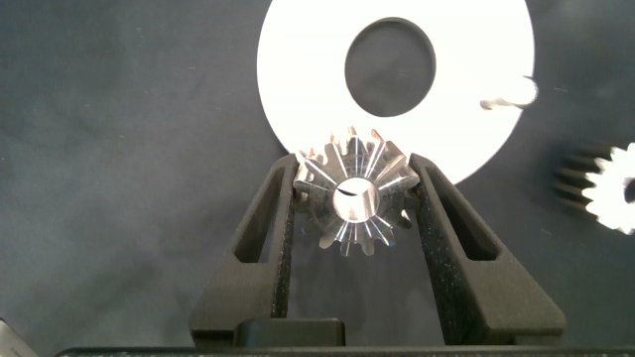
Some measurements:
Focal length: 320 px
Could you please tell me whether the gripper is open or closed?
The gripper is closed around an object, with its fingers held apart by it.
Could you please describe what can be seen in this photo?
A gripper with two dark fingers is holding a shiny metal gear above a dark grey surface. Behind it lies a white disc with a round hole in the middle and a small pale peg near its edge. Another toothed gear is partly visible at the right side of the photo.
I'd like the distance from the camera to the spot at pixel (183, 196).
19.2 cm
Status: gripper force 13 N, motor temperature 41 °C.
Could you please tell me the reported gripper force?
13 N
How much farther off is the white disc at (297, 68) than the spot at pixel (244, 278)?
9.5 cm
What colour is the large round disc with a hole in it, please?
The disc is white.
